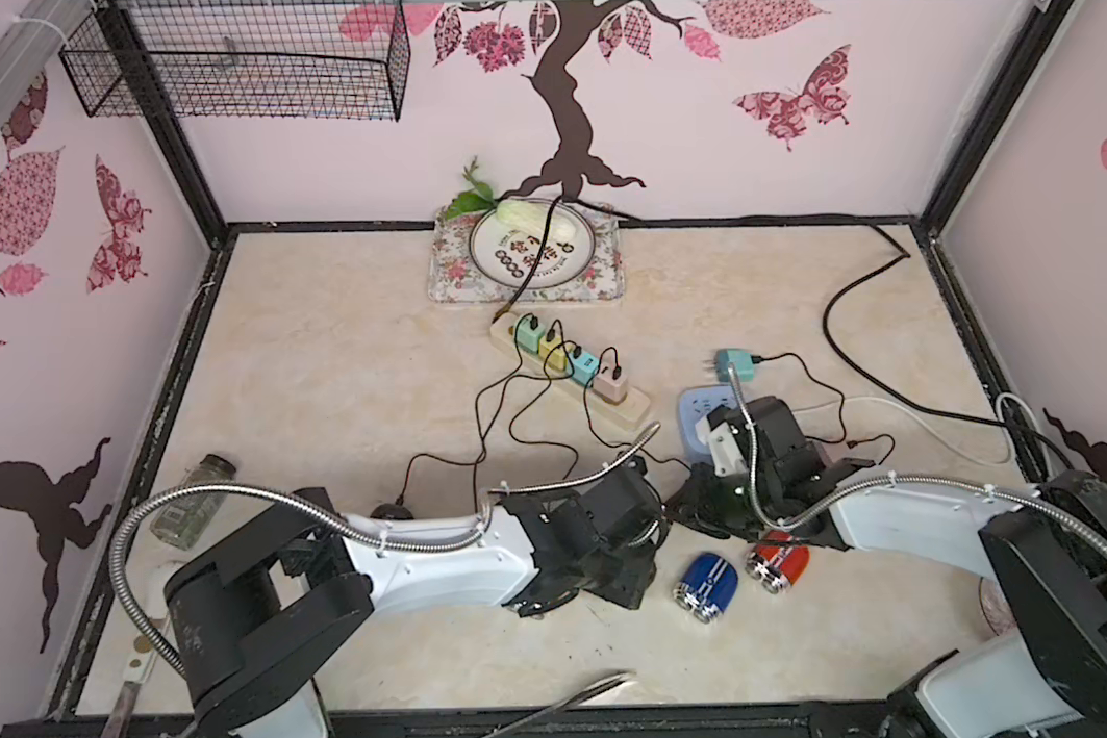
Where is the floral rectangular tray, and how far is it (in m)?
(453, 275), 1.159 m
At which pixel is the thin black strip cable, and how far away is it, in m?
(564, 201), 1.233 m
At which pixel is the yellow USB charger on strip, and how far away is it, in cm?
(554, 360), 99.2 cm
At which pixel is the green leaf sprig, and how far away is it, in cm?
(479, 198), 120.6 cm
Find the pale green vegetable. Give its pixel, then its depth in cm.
(517, 212), 118.7 cm
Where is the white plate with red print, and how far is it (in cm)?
(505, 253), 118.2 cm
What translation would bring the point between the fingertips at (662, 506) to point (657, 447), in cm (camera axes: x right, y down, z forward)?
0.4, -5.8, 7.0
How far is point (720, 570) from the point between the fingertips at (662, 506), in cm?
10.1
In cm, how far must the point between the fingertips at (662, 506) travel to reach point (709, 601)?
12.3
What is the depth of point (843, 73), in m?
1.10
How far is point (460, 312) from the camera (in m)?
1.12
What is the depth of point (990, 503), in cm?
52.4
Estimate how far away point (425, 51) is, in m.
1.03
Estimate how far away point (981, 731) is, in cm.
60.2
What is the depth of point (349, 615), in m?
0.44
